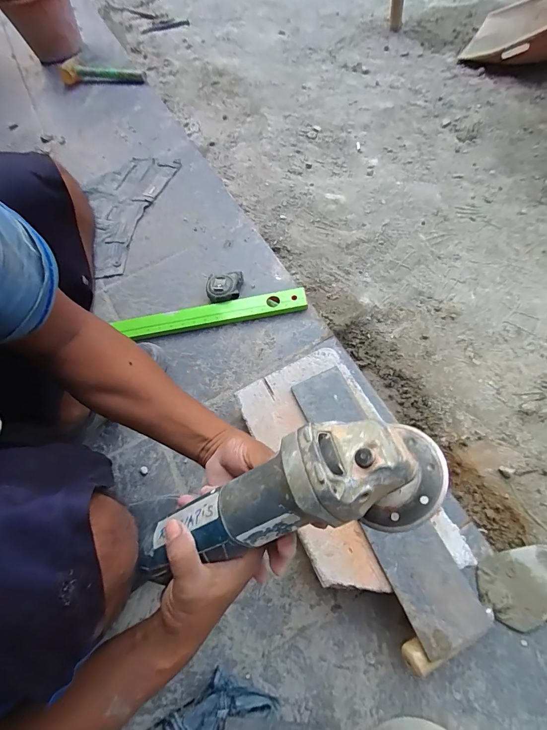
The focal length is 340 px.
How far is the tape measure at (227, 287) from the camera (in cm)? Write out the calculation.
Opposite edges: (205, 286), (242, 286)
True size: about 8.4 cm
Apparent size = 242 - 205 = 37 px
Depth = focal length * true size / apparent size = 340 * 8.4 / 37 = 77.2 cm
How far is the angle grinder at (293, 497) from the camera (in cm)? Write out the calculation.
Opposite edges: (140, 543), (449, 475)
True size: about 26.1 cm
Apparent size = sqrt((449 - 140)^2 + (543 - 475)^2) = 316 px
Depth = focal length * true size / apparent size = 340 * 26.1 / 316 = 28.1 cm
